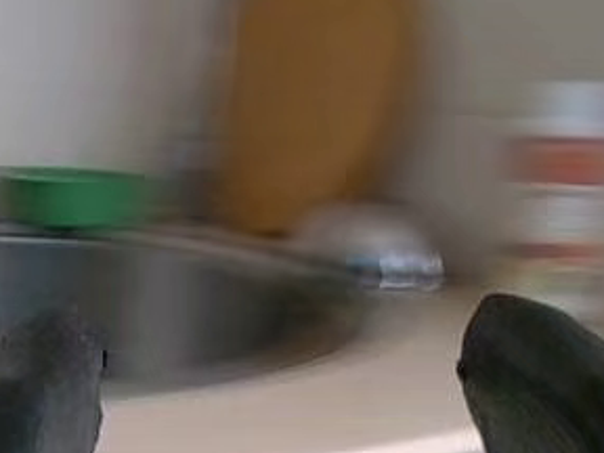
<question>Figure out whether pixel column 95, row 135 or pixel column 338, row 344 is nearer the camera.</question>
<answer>The closer one is pixel column 338, row 344.</answer>
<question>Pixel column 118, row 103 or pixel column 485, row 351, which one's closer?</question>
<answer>Pixel column 485, row 351 is nearer the lens.</answer>
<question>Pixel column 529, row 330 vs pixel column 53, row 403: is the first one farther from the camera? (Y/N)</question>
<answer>Y</answer>
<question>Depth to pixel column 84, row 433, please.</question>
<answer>I'd say 87 millimeters.</answer>
